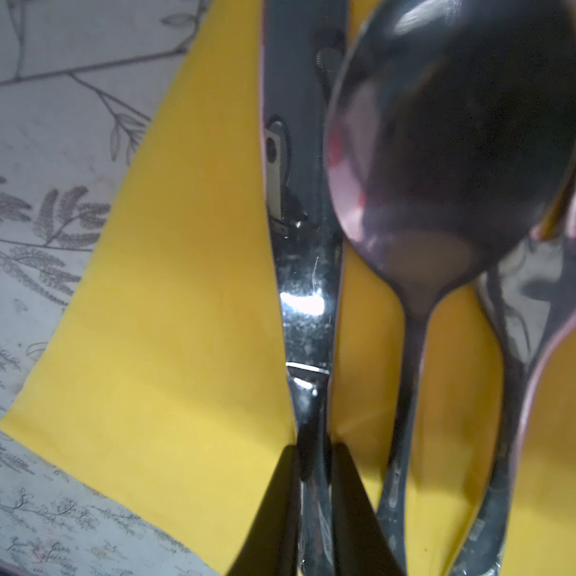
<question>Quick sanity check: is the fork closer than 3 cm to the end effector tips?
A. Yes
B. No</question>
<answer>B</answer>
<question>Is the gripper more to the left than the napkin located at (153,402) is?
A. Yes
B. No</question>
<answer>B</answer>
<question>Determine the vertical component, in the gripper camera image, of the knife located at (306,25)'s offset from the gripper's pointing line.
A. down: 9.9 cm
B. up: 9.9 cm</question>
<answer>B</answer>
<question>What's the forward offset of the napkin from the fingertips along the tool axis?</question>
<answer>1.6 cm</answer>
